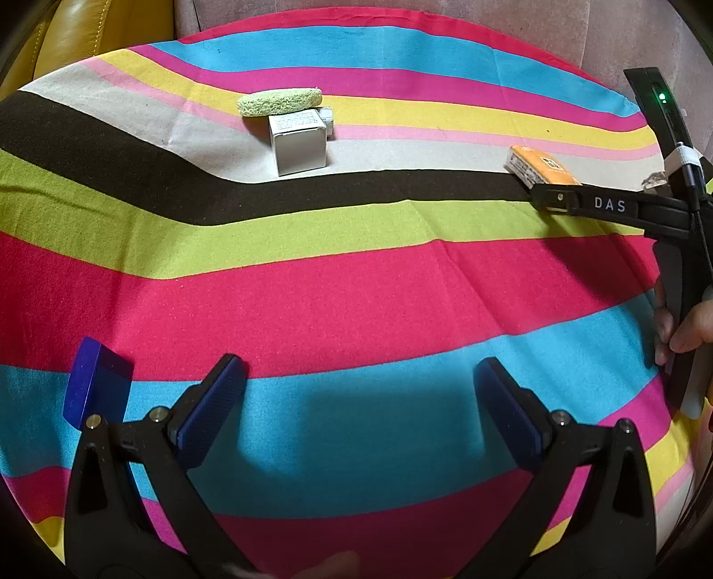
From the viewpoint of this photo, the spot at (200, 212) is 169 millimetres away.
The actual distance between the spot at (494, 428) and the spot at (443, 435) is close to 25 millimetres.
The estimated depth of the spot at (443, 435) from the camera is 100 millimetres.
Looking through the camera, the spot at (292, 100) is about 192 millimetres away.
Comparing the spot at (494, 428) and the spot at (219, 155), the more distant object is the spot at (219, 155).
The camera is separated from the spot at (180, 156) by 158 millimetres.
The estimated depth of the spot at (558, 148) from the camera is 280 millimetres.
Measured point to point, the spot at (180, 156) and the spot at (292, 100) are 105 millimetres apart.
